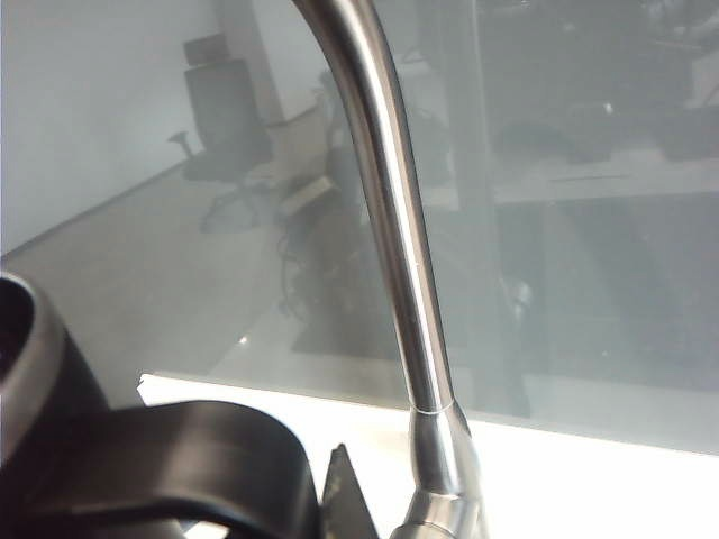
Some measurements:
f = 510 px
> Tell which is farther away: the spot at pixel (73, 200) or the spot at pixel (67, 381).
The spot at pixel (73, 200) is deeper.
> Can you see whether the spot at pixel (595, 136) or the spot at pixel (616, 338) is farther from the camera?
The spot at pixel (616, 338), it's more distant.
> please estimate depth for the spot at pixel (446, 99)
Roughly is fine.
Somewhere near 26 cm.
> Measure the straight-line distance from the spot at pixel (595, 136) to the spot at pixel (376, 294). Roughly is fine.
I'd say 16 cm.
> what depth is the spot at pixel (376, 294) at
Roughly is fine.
34 cm or so.
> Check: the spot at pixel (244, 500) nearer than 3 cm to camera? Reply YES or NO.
NO
